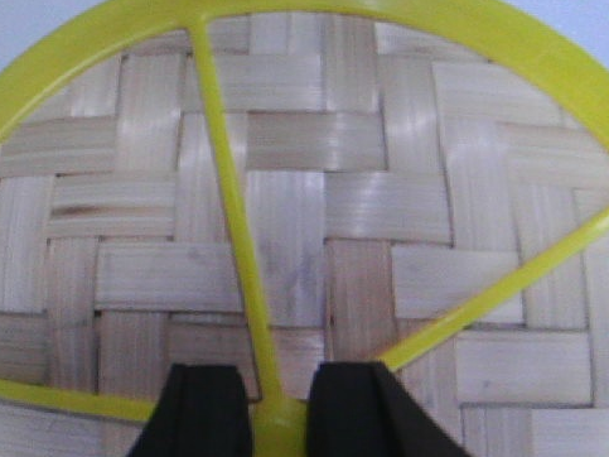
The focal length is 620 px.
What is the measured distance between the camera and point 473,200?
0.485ft

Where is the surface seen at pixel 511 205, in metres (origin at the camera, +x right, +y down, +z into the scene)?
(0.048, -0.005, 0.148)

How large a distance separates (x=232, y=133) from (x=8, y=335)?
0.071 meters

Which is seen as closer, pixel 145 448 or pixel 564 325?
pixel 145 448

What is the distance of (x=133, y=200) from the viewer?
146 millimetres

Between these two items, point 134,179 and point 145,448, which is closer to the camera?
point 145,448

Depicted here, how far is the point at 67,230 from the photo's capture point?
14.6 centimetres

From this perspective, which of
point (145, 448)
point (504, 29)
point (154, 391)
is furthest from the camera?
point (504, 29)

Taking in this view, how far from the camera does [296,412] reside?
125mm

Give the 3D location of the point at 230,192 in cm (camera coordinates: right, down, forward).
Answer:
(-1.7, -0.8, 14.4)

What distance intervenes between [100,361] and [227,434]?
2.26 inches

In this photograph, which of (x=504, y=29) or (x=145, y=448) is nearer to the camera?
(x=145, y=448)

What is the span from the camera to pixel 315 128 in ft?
0.490

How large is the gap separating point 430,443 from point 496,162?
0.277 ft

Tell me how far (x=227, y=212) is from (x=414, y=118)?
0.051m

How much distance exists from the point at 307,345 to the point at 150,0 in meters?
0.096

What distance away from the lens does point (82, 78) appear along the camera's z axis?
159mm

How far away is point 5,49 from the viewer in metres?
0.340

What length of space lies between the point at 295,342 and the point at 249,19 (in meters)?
0.083

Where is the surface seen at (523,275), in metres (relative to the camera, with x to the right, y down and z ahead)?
(0.049, 0.011, 0.143)

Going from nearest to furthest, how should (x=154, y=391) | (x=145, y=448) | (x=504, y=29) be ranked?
(x=145, y=448), (x=154, y=391), (x=504, y=29)

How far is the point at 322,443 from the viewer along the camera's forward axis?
0.095 m

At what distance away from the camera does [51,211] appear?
5.83 inches
